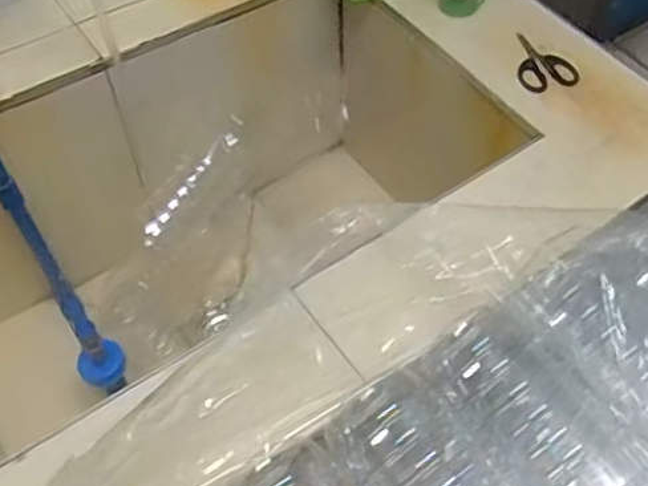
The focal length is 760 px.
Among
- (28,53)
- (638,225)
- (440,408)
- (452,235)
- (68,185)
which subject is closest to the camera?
(440,408)

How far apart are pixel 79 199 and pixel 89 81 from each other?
0.608 ft

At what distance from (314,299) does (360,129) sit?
0.559 meters

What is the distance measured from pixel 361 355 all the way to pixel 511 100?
392mm

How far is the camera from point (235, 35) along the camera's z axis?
1.008 m

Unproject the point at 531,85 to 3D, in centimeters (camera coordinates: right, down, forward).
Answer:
(26.0, -19.7, 91.8)

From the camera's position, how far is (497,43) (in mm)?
976

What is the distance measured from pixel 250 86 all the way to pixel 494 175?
39.0 centimetres

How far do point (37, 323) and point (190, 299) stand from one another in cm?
22.6

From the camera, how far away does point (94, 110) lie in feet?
3.247

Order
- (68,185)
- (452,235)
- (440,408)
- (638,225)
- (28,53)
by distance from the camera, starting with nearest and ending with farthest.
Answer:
(440,408) → (638,225) → (452,235) → (28,53) → (68,185)

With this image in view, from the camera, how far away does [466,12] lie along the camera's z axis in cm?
101.6

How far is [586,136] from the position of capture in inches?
35.75

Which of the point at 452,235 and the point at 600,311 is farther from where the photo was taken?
the point at 452,235

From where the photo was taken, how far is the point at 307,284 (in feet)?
2.371

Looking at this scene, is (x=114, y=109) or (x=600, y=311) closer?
(x=600, y=311)

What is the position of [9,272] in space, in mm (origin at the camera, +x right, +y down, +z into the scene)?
(-412, 37, 1033)

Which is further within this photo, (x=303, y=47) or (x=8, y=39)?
(x=303, y=47)

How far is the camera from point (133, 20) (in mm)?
1022

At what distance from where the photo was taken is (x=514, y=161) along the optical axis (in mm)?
856

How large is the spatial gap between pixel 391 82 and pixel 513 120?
25.4 centimetres

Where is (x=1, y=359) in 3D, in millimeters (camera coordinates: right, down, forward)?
(-448, 160, 1108)

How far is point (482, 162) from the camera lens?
3.298ft
